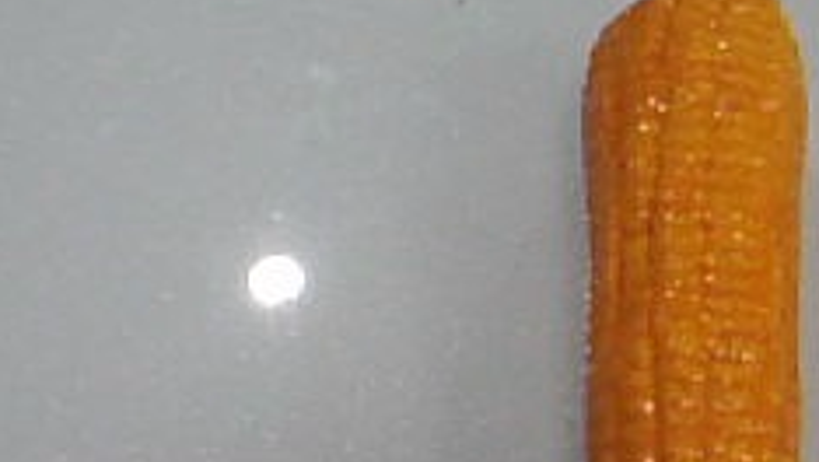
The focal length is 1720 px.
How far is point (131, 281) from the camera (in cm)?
37.6
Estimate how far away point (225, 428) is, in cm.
35.6
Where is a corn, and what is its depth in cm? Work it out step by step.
Position in the image: (698, 68)
Edges: (593, 320), (796, 320)
Size in pixels = 796 - 593 = 203 px
Actual size ~ 3.6 cm
Depth = focal length * actual size / size in pixels = 1720 * 3.6 / 203 = 30.5 cm
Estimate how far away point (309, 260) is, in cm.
37.3
